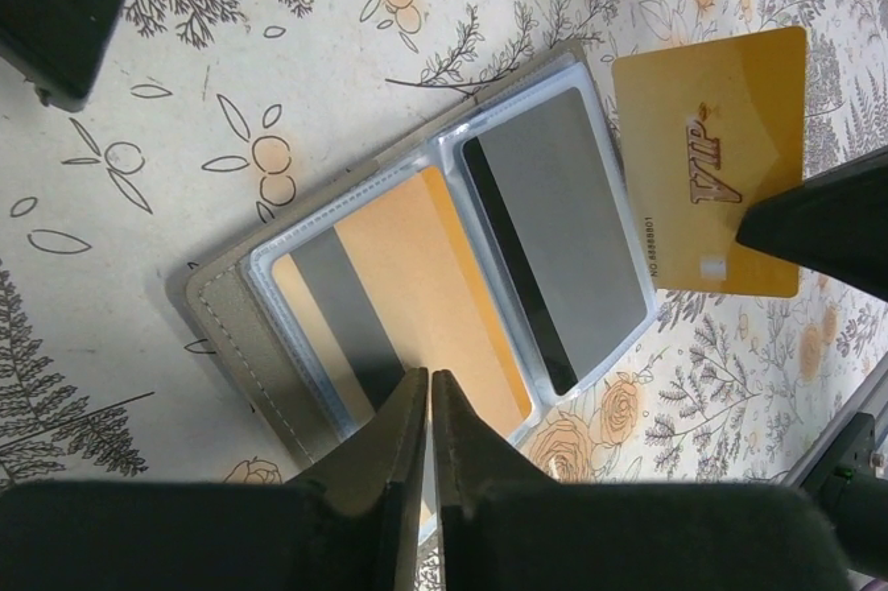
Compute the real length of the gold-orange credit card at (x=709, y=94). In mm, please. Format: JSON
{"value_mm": 82}
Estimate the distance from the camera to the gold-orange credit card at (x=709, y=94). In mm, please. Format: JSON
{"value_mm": 171}
